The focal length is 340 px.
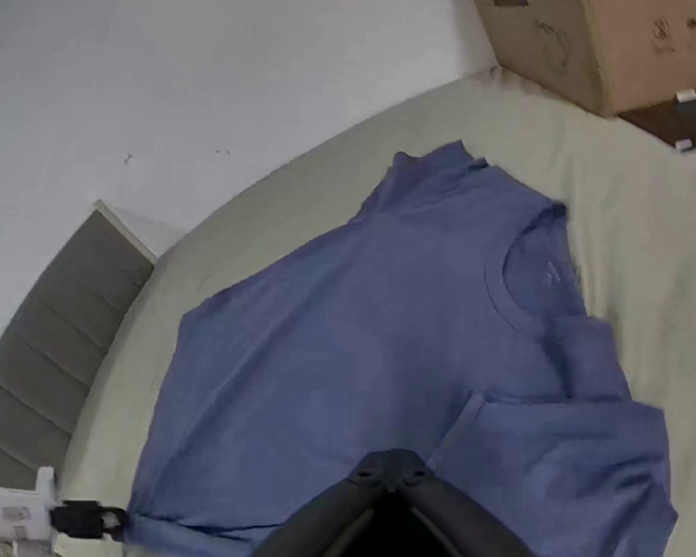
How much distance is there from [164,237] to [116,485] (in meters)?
1.10

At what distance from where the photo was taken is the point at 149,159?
111.5 cm

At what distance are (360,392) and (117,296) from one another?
120.4 cm

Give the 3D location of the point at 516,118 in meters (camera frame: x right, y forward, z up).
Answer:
(0.302, 0.548, 0.306)

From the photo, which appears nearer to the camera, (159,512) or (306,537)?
(306,537)

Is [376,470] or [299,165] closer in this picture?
[376,470]

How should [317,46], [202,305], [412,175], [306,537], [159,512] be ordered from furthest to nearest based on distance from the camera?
[317,46] > [202,305] > [412,175] > [159,512] > [306,537]

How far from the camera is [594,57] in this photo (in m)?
0.37

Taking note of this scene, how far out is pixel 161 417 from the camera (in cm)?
49.3

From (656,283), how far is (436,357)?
0.22 metres

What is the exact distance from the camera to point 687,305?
0.19 metres

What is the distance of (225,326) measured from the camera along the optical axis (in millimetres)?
557

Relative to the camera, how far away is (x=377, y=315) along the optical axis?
1.246 ft

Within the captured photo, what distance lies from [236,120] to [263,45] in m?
0.26

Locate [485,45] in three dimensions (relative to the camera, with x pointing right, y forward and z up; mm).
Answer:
(390, 842, 723)

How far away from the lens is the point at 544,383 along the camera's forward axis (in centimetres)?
22.6

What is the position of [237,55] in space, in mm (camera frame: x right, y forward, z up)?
(-353, 895, 688)

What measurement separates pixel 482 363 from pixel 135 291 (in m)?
1.34

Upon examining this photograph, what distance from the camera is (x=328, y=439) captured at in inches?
11.75

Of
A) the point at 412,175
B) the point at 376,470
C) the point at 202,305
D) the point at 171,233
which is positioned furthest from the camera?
the point at 171,233

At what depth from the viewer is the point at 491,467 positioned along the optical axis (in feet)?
0.66

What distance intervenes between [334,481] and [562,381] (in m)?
0.21

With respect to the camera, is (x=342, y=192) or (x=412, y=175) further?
(x=342, y=192)
